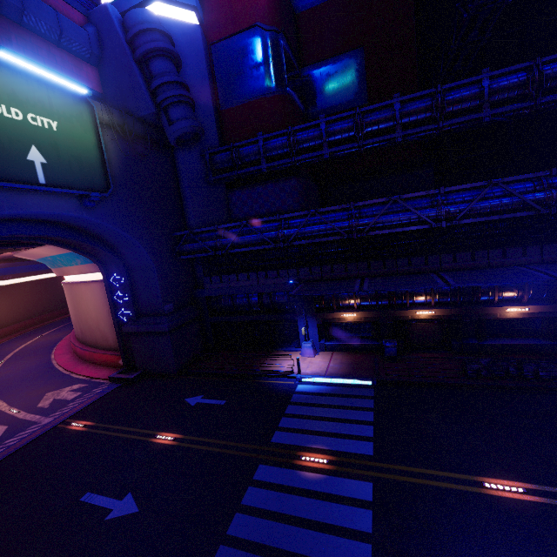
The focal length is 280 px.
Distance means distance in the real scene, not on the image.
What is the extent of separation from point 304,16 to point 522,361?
116 feet

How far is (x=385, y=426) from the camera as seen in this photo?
13039 mm

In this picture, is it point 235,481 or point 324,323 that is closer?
point 235,481

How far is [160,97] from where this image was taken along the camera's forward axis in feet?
61.7

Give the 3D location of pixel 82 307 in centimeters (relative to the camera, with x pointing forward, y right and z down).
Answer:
(2619, -1845, 274)

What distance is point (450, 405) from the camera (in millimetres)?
13852

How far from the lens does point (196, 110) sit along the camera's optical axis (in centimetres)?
2362

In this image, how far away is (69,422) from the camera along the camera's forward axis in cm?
1697

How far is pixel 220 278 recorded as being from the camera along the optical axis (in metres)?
23.5

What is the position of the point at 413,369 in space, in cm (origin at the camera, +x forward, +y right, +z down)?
(1723, 837, 563)

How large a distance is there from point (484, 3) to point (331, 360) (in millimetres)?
28107

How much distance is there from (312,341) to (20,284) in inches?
2069

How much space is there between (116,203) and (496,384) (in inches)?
965

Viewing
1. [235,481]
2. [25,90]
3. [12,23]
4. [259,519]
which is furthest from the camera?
[12,23]

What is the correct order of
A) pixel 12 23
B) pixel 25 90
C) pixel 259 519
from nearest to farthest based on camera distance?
pixel 259 519
pixel 25 90
pixel 12 23

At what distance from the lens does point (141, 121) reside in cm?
1998

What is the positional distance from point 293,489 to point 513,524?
679 centimetres

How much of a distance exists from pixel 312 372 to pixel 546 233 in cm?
1589

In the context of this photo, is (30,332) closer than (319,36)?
No

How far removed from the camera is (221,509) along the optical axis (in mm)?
10031

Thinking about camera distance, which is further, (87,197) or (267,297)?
(267,297)

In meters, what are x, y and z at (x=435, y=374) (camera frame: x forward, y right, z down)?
(16.34, 9.22, 5.64)

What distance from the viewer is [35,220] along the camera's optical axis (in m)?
15.7
